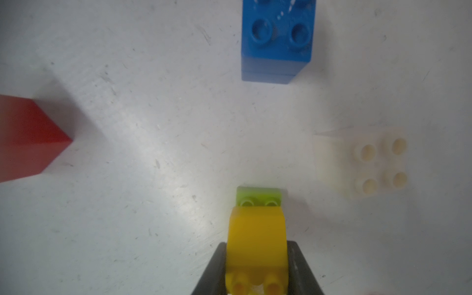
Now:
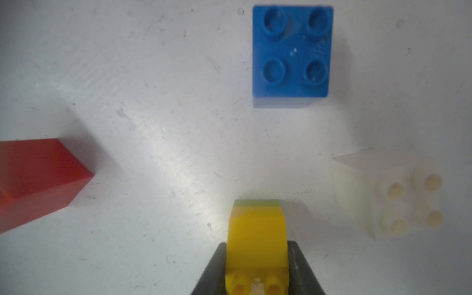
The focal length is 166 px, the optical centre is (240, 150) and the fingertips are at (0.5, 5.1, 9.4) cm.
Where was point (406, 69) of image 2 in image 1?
[382, 55]
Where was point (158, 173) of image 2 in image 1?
[143, 141]
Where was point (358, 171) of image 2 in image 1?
[335, 138]
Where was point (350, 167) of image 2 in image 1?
[328, 136]
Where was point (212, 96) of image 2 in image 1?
[201, 66]
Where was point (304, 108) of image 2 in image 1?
[290, 83]
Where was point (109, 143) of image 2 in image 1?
[90, 108]
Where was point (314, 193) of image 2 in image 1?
[297, 167]
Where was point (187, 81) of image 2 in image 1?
[176, 49]
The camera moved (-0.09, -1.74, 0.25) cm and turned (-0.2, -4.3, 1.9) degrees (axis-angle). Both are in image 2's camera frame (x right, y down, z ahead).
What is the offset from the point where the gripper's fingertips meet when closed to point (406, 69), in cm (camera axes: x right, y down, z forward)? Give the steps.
Same point in image 1: (382, 55)
Lens distortion: small
With the camera's turn undone = (382, 55) rotated by (0.2, 4.3, -1.9) degrees = (402, 42)
Disparity in y = 42 - 69 = -27 px
Pixels from centre = 42 - 150 = -108 px
Depth = (focal length × move down - pixels from centre × move ahead) / disparity = (166 × (-1.74) - (-108) × 0.25) / (-27) = (-288.84 - (-27)) / (-27) = -261.84 / (-27) = 9.7 cm
Right of the camera ≈ 9.8 cm
Down from the camera ≈ -4.5 cm
Offset = (right, down, depth) - fingertips = (9.8, -4.5, 9.7) - (0.5, 5.1, 9.4) = (9.3, -9.6, 0.3) cm
Between the fingers? no
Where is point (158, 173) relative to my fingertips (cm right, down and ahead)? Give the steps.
Same point in image 1: (143, 141)
Lens distortion: small
With the camera's turn undone = (143, 141) rotated by (0.2, 4.3, -1.9) degrees = (159, 144)
Disparity in y = 144 - 173 = -29 px
Pixels from centre = 144 - 150 = -6 px
Depth = (focal length × move down - pixels from centre × move ahead) / disparity = (166 × (-1.74) - (-6) × 0.25) / (-29) = (-288.84 - (-1.5)) / (-29) = -287.34 / (-29) = 9.9 cm
Right of the camera = (x - centre x) × depth / focal length = (158 - 240) × 9.9 / 166 = -4.9 cm
Down from the camera = (y - centre y) × depth / focal length = (173 - 150) × 9.9 / 166 = 1.4 cm
Offset = (right, down, depth) - fingertips = (-4.9, 1.4, 9.9) - (0.5, 5.1, 9.4) = (-5.4, -3.7, 0.5) cm
Between the fingers? no
